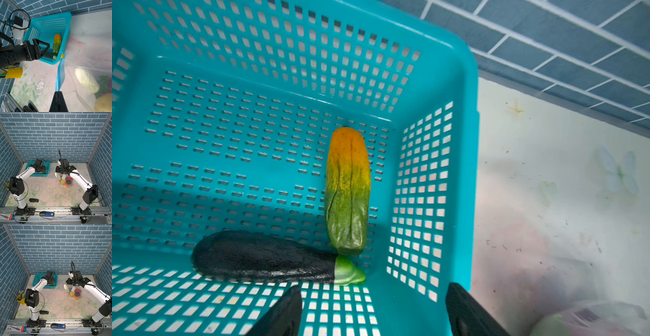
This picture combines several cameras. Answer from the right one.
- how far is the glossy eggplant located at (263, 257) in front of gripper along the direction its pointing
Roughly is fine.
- 0.07 m
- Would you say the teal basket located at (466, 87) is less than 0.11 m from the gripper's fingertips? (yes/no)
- no
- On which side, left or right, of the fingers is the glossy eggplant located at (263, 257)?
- left
